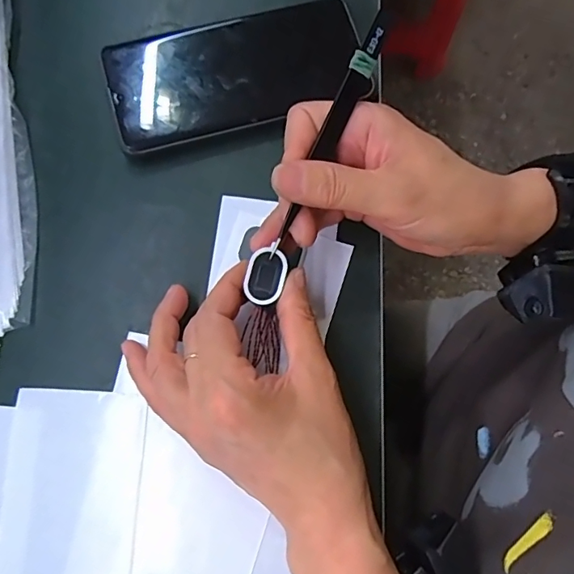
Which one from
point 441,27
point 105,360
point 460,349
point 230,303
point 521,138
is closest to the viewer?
point 230,303

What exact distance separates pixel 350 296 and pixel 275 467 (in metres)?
0.118

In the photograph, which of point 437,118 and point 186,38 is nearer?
point 186,38

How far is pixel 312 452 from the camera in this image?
0.218 metres

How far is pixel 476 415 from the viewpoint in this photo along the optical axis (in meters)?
0.347

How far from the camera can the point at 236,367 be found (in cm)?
22.0

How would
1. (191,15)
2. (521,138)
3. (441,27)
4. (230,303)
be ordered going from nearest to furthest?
(230,303) < (191,15) < (441,27) < (521,138)

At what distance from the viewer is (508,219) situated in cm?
25.5

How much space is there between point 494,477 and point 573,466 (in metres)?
0.060

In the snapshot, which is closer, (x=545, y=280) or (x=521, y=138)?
(x=545, y=280)

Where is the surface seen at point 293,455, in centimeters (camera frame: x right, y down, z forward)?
(0.3, 7.5, 21.6)

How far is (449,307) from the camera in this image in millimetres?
474

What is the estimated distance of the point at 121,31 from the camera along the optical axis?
325 millimetres

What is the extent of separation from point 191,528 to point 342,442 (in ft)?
0.359

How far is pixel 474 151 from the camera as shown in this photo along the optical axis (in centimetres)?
111.0

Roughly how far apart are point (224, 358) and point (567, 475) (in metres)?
0.175

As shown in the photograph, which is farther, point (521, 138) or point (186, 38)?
point (521, 138)

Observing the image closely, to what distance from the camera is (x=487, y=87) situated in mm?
1149

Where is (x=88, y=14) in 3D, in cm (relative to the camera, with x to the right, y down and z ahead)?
(-13.1, -18.0, 32.5)

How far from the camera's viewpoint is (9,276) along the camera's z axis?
0.929ft

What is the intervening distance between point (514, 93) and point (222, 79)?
1.051m

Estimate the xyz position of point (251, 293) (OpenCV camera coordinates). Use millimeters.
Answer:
(-18, 4, 252)

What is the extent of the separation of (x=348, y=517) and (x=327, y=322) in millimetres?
111
